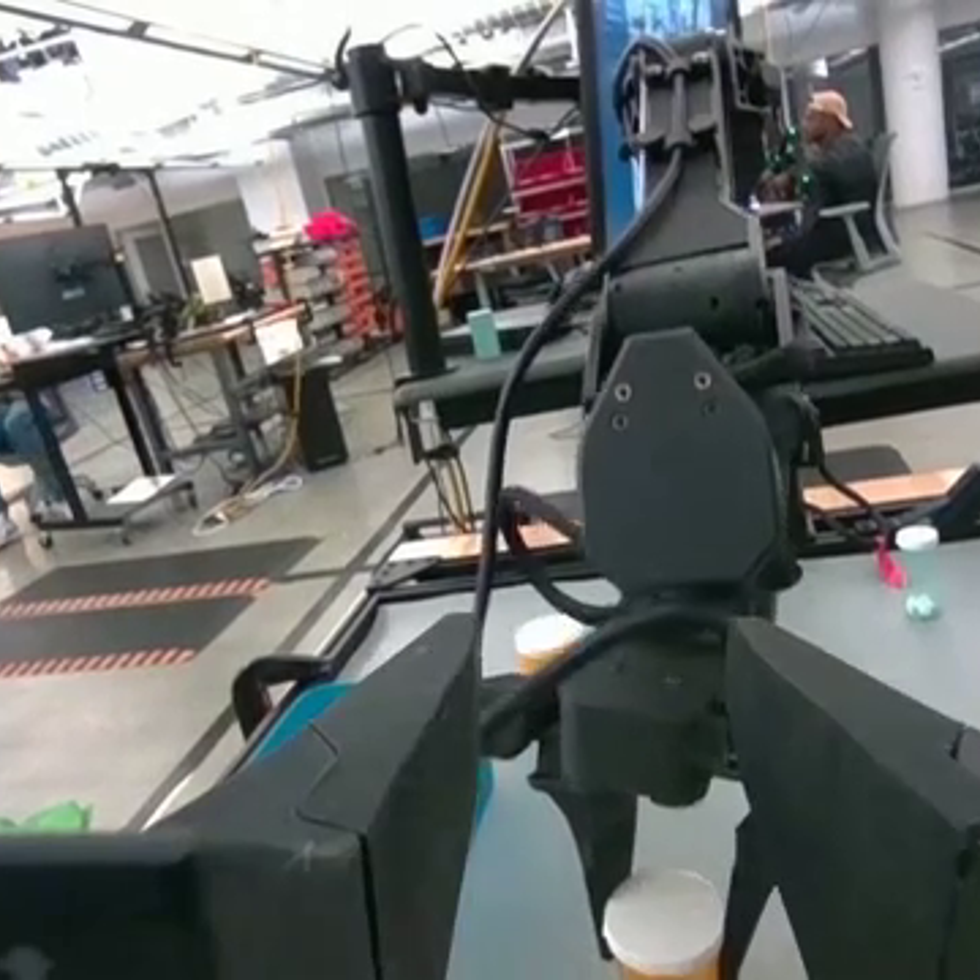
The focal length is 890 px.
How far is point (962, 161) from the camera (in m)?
4.938
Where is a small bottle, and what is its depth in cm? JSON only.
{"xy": [916, 540], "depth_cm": 60.1}
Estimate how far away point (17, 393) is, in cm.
395.4
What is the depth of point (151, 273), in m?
4.922
